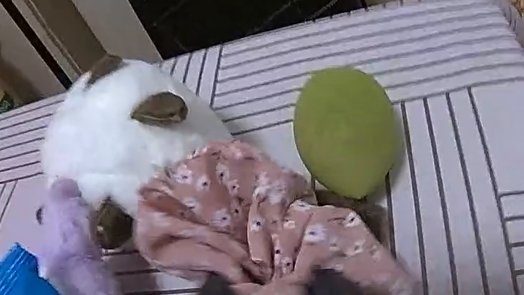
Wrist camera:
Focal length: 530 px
Could you estimate how far the white plush at x=118, y=135 is from the camera? 179 mm
Need depth of the pink floral cloth at x=245, y=212 from the camera. 162 mm
Measured side to side, is the green egg-shaped plush larger than 20 mm? yes
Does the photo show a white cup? no
